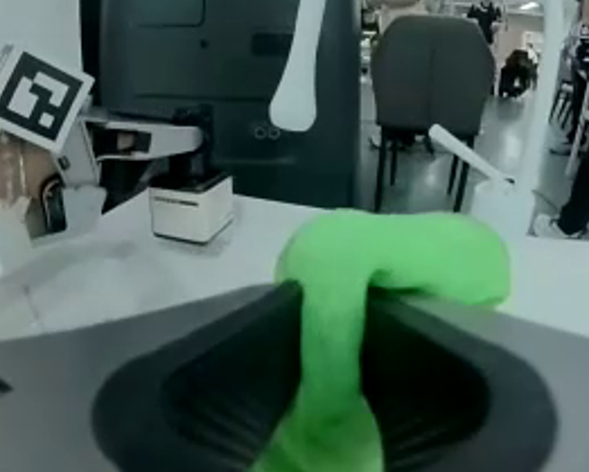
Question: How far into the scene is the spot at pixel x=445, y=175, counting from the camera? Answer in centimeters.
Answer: Around 179.7 cm.

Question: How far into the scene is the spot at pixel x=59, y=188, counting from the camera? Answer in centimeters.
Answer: Around 25.5 cm.

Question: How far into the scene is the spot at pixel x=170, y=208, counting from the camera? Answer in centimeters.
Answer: Around 35.3 cm.

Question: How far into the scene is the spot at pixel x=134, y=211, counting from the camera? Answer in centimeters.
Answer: Around 43.8 cm.

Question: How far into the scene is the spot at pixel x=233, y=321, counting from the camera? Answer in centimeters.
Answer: Around 8.8 cm.

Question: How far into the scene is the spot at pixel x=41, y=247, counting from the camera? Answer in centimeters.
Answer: Around 35.9 cm.

